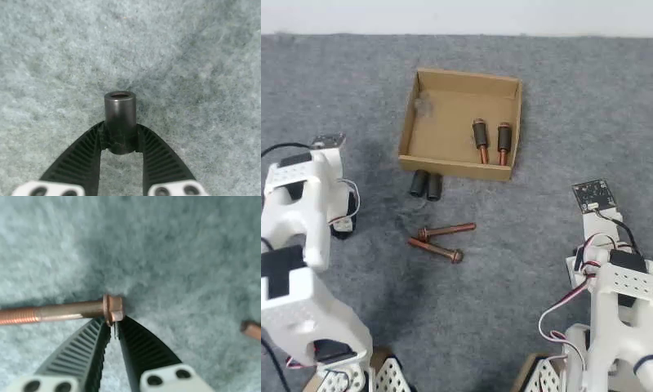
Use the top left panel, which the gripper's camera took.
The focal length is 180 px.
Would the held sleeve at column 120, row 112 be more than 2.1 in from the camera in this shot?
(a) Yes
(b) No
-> (a) Yes
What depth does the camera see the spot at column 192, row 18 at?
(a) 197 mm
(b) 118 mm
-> (b) 118 mm
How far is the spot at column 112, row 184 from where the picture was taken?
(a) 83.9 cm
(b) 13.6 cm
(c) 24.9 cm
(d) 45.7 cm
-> (b) 13.6 cm
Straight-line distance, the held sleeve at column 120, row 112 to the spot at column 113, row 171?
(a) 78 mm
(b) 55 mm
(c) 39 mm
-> (b) 55 mm
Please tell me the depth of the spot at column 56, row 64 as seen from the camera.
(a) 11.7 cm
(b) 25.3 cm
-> (a) 11.7 cm
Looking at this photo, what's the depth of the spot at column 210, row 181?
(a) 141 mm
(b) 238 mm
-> (a) 141 mm
